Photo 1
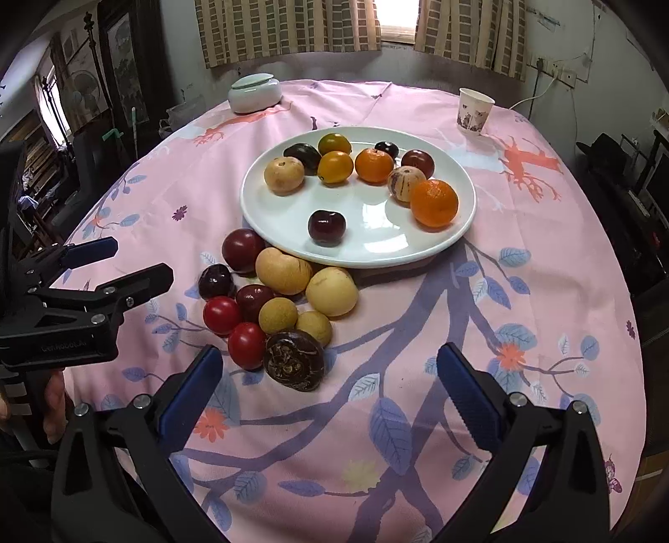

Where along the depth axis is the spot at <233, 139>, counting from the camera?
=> around 41.8cm
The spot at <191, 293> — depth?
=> around 21.9cm
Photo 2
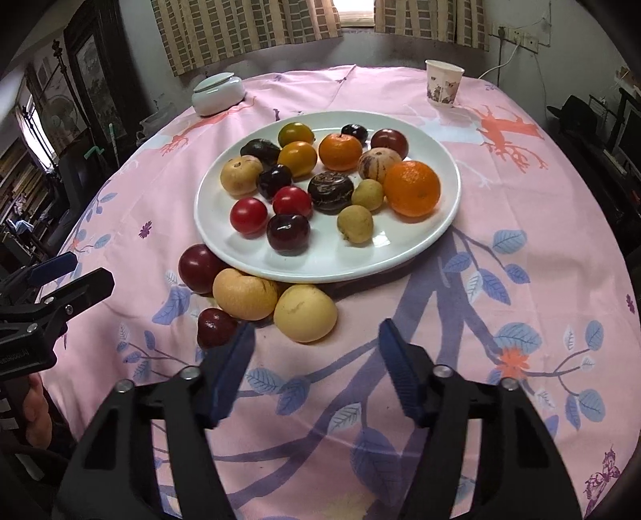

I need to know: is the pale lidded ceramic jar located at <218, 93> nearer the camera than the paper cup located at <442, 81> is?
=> no
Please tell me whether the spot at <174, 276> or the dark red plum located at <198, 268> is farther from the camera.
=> the spot at <174, 276>
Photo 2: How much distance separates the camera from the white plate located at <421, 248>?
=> around 14.7cm
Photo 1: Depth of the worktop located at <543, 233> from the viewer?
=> around 22.5cm
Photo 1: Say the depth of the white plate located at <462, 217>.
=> around 22.2cm
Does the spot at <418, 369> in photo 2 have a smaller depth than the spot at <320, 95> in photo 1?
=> yes
